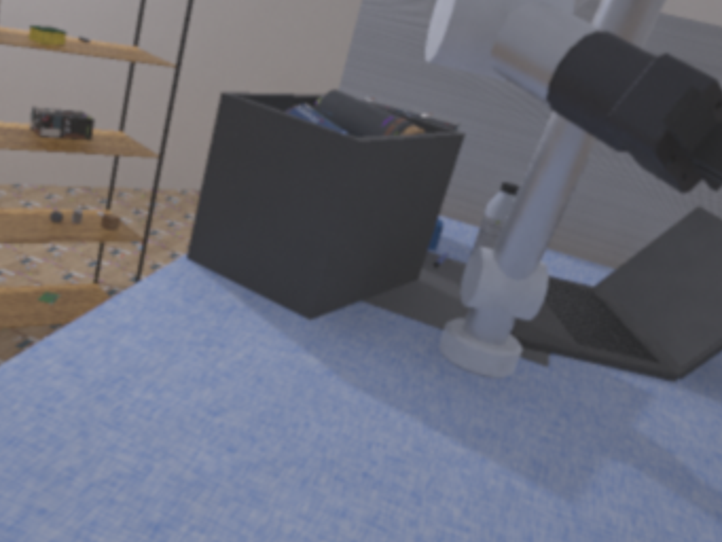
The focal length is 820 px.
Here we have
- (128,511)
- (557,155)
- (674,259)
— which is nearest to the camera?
(128,511)

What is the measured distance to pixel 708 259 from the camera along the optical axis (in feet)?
4.130

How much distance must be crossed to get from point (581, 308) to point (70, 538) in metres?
0.923

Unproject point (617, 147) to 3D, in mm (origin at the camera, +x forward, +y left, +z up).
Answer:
(511, -148, 72)

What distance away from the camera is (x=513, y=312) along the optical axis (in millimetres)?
962

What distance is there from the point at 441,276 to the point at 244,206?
1.300 feet

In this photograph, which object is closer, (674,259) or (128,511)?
(128,511)

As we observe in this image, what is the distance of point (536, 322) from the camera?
116.0cm

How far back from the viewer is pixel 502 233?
0.937 meters

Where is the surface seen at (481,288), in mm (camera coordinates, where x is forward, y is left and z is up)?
(940, -131, -20)

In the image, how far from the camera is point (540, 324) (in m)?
1.156

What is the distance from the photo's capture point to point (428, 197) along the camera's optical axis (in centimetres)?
114.7

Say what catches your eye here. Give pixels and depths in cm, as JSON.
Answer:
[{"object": "laptop", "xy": [668, 301], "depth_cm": 124.8}]

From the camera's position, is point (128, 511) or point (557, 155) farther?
point (557, 155)

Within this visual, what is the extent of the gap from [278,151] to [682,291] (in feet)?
2.086

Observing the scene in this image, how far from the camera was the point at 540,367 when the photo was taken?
1046 mm

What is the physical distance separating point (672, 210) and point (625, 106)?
1.251m

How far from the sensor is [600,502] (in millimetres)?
775
